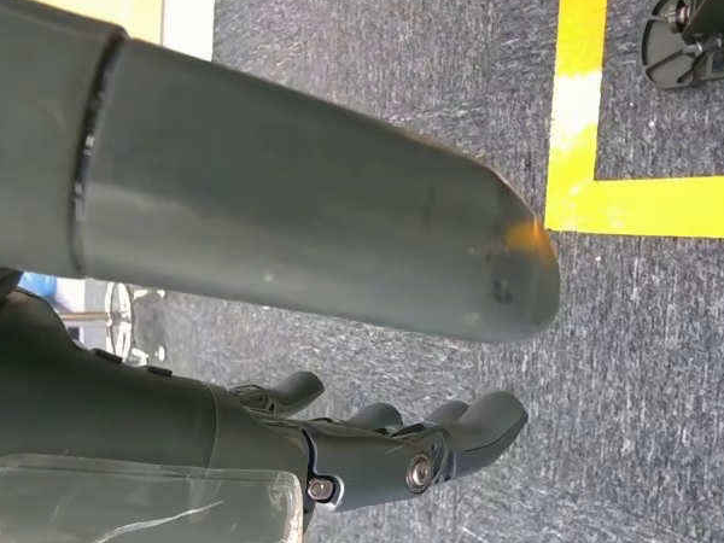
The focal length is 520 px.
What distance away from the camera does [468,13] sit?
2.838 ft

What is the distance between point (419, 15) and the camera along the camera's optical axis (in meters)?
0.96

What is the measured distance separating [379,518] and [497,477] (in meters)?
0.35

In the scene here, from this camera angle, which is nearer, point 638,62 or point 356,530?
point 638,62

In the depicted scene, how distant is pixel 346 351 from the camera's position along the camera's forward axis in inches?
45.25

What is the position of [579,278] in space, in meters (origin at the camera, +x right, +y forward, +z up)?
(0.305, 0.719, -0.009)

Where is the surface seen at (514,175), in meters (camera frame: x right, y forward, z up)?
(0.236, 0.800, 0.148)

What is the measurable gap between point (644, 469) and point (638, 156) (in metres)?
0.40

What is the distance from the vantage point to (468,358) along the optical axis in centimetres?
88.0

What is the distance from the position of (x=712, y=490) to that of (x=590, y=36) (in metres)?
0.60

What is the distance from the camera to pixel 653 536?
646mm

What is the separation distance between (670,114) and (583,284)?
0.24 meters

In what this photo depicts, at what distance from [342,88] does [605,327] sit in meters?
0.76

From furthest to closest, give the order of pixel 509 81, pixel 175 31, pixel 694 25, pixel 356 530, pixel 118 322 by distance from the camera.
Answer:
pixel 118 322, pixel 175 31, pixel 356 530, pixel 509 81, pixel 694 25

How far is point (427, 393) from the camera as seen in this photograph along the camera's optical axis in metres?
0.96

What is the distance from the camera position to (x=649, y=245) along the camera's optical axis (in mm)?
643

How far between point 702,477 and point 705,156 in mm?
379

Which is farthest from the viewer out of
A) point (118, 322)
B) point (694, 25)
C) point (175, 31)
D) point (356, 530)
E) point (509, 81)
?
point (118, 322)

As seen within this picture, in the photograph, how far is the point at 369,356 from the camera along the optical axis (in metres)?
1.09

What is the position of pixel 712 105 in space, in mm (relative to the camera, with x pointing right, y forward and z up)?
(403, 586, 191)

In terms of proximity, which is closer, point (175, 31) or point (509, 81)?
point (509, 81)

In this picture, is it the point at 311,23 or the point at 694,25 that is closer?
the point at 694,25

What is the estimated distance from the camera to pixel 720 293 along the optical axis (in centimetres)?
58.3
